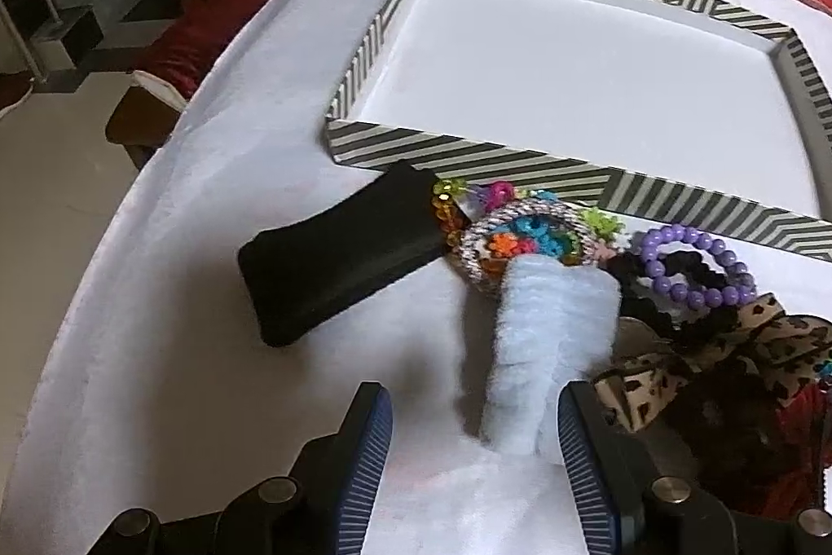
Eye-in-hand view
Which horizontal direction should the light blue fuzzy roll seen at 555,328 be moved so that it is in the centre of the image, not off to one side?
left
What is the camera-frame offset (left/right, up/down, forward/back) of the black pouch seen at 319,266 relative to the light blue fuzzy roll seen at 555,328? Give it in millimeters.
100 mm left, 24 mm up, 21 mm forward
